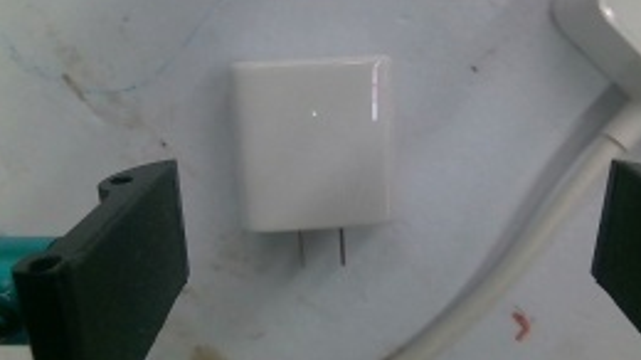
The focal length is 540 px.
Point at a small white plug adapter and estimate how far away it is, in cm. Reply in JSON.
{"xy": [314, 144], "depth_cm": 14.9}
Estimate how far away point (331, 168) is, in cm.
15.0
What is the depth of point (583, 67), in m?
0.173
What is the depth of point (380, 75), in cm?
14.8
